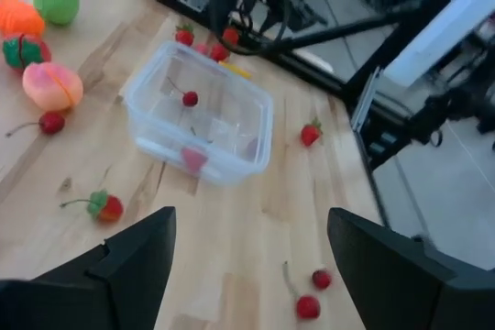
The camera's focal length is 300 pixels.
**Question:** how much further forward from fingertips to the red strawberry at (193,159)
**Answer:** 21.9 centimeters

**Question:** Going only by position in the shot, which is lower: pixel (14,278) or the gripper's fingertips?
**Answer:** pixel (14,278)

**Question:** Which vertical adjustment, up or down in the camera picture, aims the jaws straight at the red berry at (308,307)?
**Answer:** down

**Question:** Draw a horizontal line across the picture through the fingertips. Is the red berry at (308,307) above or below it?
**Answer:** below

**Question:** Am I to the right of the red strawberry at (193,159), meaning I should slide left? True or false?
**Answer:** true

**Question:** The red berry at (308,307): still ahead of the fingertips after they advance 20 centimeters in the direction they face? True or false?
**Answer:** false

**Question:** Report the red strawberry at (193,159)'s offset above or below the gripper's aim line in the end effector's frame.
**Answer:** down: 4.8 centimeters

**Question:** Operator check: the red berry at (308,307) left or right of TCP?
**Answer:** right

